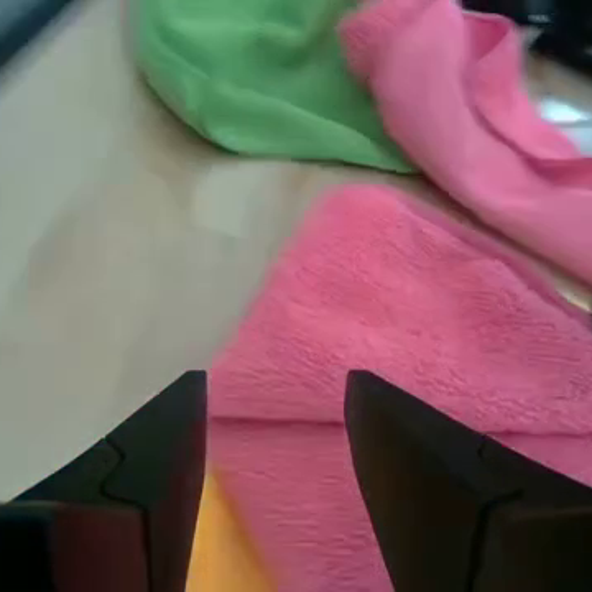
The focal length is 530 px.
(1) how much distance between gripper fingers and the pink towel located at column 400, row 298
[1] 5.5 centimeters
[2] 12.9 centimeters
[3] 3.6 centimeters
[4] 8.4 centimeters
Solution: [4]
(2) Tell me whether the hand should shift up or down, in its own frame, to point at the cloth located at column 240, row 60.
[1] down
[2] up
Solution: [2]
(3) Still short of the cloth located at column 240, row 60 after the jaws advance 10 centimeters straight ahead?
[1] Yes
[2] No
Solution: [1]
